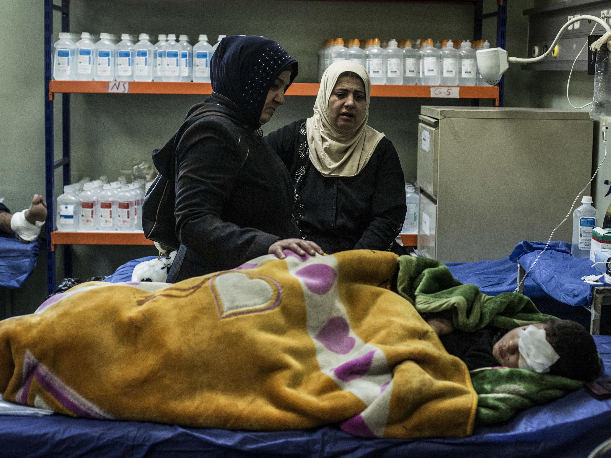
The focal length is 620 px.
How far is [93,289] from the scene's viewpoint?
1501mm

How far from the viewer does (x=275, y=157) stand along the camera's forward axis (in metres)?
1.82

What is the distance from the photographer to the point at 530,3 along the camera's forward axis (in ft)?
12.4

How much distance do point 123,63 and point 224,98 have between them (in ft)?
5.85

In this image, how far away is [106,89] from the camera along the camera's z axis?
3.23 meters

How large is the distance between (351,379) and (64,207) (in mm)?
2497

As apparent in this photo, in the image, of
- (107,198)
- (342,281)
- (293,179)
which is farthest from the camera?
(107,198)

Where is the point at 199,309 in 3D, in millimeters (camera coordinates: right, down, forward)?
(-246, 187, 1443)

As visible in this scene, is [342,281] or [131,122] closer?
[342,281]

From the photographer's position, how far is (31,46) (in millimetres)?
3744

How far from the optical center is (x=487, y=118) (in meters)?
2.88

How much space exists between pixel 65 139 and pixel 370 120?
1.88 meters

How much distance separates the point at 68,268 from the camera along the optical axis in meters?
3.90

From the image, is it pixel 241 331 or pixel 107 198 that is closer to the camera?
pixel 241 331

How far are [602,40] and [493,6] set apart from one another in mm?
1703

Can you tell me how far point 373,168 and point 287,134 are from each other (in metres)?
0.42

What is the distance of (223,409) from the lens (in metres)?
1.36

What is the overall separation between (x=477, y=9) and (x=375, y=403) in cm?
306

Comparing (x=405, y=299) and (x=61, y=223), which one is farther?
(x=61, y=223)

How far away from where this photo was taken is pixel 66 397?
1394mm

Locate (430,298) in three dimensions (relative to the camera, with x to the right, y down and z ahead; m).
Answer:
(0.34, 0.19, 1.68)

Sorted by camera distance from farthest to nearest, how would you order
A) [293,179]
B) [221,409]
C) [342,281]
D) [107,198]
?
[107,198] > [293,179] > [342,281] > [221,409]

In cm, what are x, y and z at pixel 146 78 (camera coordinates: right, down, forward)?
(-85, -80, 330)
